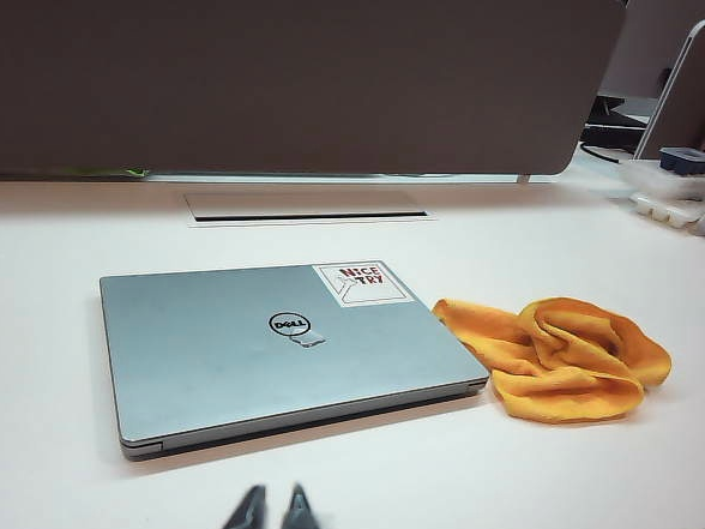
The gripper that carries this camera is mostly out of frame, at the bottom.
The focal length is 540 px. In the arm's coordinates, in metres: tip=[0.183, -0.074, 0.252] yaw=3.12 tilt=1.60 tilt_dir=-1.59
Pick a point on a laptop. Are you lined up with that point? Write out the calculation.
Laptop: at (223, 354)
Spot straight below the gripper: below the image
Error right in the image ~ -0.063 m
Error up in the image ~ 0.325 m
Image right, in the arm's axes = (cos(yaw), sin(yaw)) = (cos(3.12), sin(3.12)) = (-1.000, 0.022)
Image up, in the arm's axes = (-sin(yaw), cos(yaw)) = (-0.022, -1.000)
Move = error right * image right + error up * image up = -0.063 * (-1.000, 0.022) + 0.325 * (-0.022, -1.000) = (0.056, -0.326) m
New position = tip + move = (0.183, -0.074) + (0.056, -0.326) = (0.239, -0.400) m
Distance to move = sqrt(0.056**2 + (-0.326)**2) = 0.331 m
Lined up (within 0.02 m)? 0.331 >= 0.02, so no
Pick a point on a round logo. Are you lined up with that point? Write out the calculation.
Round logo: at (288, 323)
Spot straight below the gripper: below the image
Error right in the image ~ -0.012 m
Error up in the image ~ 0.384 m
Image right, in the arm's axes = (cos(yaw), sin(yaw)) = (cos(3.12), sin(3.12)) = (-1.000, 0.022)
Image up, in the arm's axes = (-sin(yaw), cos(yaw)) = (-0.022, -1.000)
Move = error right * image right + error up * image up = -0.012 * (-1.000, 0.022) + 0.384 * (-0.022, -1.000) = (0.004, -0.384) m
New position = tip + move = (0.183, -0.074) + (0.004, -0.384) = (0.187, -0.458) m
Distance to move = sqrt(0.004**2 + (-0.384)**2) = 0.384 m
Lined up (within 0.02 m)? 0.384 >= 0.02, so no
